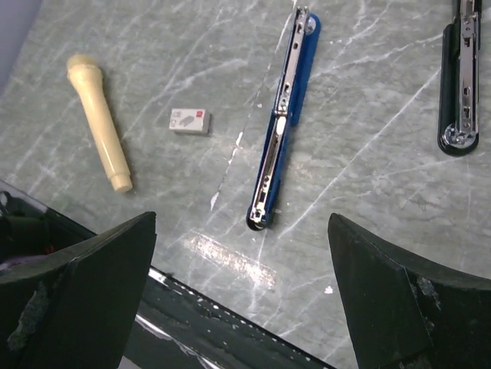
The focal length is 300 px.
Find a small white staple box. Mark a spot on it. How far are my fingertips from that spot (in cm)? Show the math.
Where the fingertips would meet: pixel (240, 220), depth ≈ 14.9 cm
Small white staple box: pixel (186, 121), depth ≈ 41.5 cm
Ahead = object depth - fingertip depth = 41.5 - 14.9 = 26.6 cm
Right of the fingertips ≈ -8.3 cm
Down from the fingertips ≈ -10.3 cm
Total distance = sqrt(ahead^2 + right^2 + down^2) = sqrt(26.6^2 + (-8.3)^2 + (-10.3)^2) = 29.7 cm
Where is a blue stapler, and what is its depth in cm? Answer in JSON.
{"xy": [299, 59], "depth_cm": 37.5}
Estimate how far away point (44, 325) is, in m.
0.07
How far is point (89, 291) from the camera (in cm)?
9.1
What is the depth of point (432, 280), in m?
0.07
